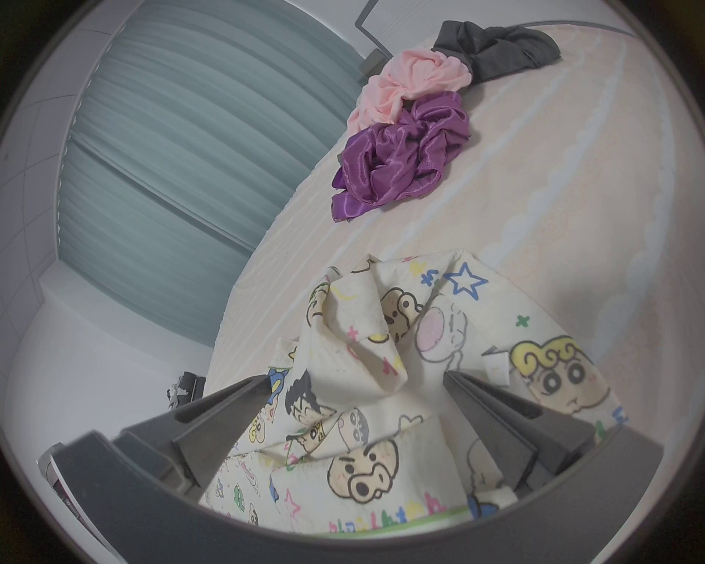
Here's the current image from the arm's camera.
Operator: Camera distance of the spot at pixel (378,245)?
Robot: 19.5 cm.
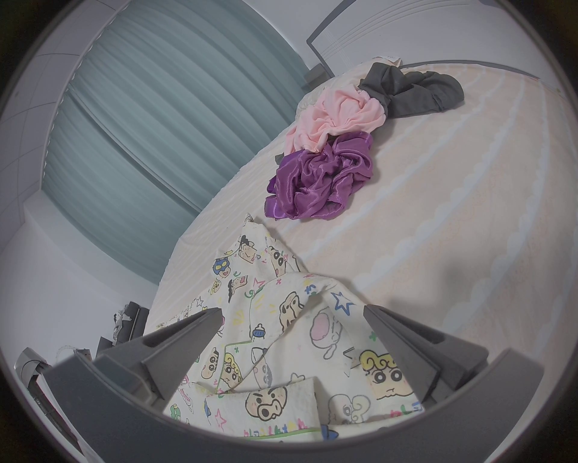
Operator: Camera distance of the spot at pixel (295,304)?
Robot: 14.9 cm.
